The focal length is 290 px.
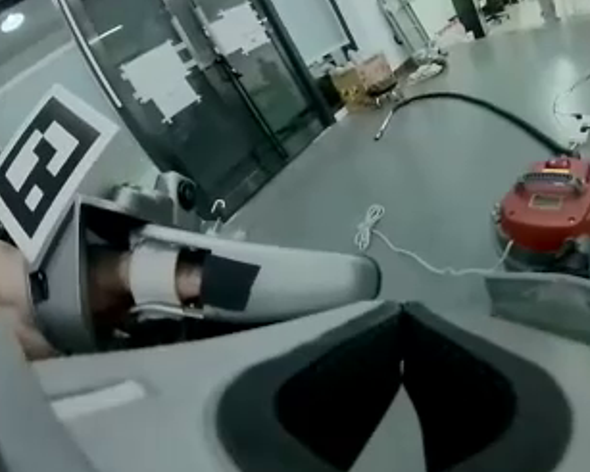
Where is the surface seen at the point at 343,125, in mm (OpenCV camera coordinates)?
(453, -1126, 2843)

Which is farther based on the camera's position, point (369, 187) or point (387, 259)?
point (369, 187)

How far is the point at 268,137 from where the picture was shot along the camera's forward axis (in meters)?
2.76

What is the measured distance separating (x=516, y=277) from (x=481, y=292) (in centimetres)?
48.3

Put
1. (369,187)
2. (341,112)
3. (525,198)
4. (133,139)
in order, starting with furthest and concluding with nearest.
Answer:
(341,112), (133,139), (369,187), (525,198)

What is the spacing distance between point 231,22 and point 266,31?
1.199ft

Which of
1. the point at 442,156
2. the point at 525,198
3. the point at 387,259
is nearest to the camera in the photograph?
the point at 525,198

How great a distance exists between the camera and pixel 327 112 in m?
3.00

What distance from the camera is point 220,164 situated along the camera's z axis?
2.59 m

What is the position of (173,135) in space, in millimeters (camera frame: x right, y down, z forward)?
(-1012, -755, 2343)

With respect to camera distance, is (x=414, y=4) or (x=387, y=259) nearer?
(x=387, y=259)

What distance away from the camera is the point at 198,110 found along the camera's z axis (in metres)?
2.40

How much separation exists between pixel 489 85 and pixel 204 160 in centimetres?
246.8

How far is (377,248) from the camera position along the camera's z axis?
129.6 centimetres

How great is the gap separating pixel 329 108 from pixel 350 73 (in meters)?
0.48

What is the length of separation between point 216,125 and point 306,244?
1.49m

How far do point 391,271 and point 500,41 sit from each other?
332.6cm

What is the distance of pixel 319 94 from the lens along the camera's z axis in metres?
2.90

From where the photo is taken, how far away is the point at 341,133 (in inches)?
106.40

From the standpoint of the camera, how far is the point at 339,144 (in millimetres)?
2520

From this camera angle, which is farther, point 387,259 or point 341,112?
point 341,112

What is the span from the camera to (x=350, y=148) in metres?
2.29

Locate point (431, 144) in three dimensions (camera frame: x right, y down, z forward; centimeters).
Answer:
(83.7, -55.8, 161.7)
